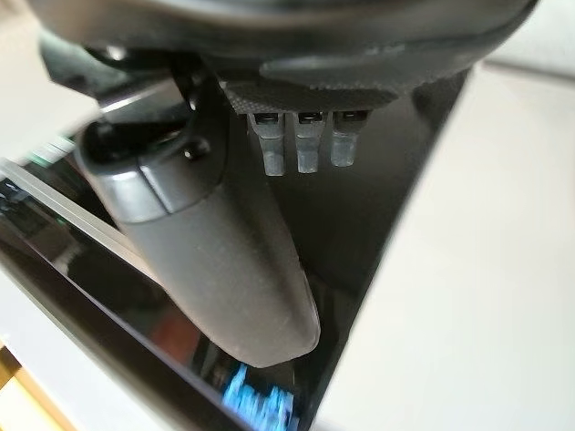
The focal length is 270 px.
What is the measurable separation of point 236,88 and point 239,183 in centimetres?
2.1

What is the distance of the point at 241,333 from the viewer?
0.289 ft

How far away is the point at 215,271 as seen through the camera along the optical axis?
2.84 inches

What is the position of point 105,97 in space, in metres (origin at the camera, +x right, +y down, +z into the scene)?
(-0.035, -0.022, 0.054)

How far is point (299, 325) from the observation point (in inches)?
3.71

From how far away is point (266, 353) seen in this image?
97 millimetres

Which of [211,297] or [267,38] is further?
[211,297]

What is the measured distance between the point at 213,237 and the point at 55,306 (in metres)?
0.401

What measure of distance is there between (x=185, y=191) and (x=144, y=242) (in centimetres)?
1.9

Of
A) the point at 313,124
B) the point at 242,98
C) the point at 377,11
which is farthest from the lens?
the point at 313,124

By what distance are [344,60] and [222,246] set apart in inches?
1.88

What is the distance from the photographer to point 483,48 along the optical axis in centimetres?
5.2

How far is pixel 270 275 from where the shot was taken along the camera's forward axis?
0.259 ft

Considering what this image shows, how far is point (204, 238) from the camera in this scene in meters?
0.065

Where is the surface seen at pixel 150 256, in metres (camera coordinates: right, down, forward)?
(-0.034, 0.010, 0.069)

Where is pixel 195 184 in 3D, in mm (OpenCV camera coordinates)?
(-19, -6, 59)

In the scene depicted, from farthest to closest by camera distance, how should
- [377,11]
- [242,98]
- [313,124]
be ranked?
[313,124] → [242,98] → [377,11]

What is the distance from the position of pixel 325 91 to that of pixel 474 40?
0.096ft

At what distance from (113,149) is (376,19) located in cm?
5.4

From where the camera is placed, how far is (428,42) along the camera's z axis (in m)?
0.049

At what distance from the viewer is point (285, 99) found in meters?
0.070

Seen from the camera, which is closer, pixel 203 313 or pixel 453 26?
pixel 453 26

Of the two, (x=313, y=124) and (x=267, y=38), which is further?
(x=313, y=124)
